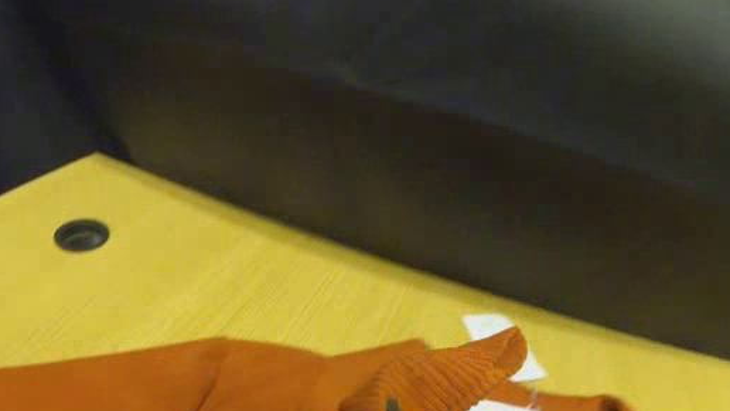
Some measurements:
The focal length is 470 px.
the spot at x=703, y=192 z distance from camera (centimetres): 27.1
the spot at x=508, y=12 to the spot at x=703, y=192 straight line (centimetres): 20.8
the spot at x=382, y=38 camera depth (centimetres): 29.4
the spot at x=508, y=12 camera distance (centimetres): 25.8
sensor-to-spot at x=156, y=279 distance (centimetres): 31.3
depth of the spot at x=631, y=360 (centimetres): 33.7
